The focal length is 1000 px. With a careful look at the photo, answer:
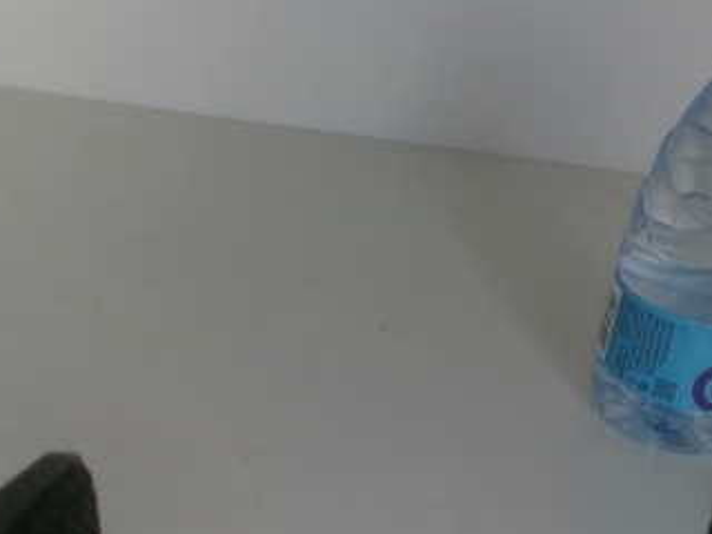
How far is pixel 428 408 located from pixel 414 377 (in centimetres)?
2.1

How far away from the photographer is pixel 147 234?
50.5 cm

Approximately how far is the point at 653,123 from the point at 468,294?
0.21 m

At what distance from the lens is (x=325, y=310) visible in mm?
459

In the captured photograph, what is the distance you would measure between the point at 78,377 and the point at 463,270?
20.2 cm

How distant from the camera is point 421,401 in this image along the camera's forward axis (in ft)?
1.33

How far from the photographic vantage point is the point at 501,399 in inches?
16.22

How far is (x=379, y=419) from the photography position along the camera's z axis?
0.39 m

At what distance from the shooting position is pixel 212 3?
0.61 meters

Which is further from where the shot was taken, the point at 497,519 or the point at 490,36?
the point at 490,36

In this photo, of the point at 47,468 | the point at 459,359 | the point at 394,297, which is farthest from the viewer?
the point at 394,297

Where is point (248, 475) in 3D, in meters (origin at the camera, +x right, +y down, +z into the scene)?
(-0.038, 0.073, 0.355)

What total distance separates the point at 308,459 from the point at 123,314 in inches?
4.75

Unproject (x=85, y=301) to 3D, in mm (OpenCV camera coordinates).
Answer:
(-120, 15, 443)

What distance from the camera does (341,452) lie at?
372 millimetres

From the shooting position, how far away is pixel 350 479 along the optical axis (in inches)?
14.12

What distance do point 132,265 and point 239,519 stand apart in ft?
0.58

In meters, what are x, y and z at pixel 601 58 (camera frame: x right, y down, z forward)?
(0.147, -0.125, 0.604)

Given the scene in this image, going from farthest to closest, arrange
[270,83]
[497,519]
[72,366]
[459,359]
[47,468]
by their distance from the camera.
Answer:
1. [270,83]
2. [459,359]
3. [72,366]
4. [497,519]
5. [47,468]

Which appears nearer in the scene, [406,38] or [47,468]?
[47,468]

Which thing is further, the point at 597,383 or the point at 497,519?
the point at 597,383

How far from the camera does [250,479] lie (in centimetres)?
35.3

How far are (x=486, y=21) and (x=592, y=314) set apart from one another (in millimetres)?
210
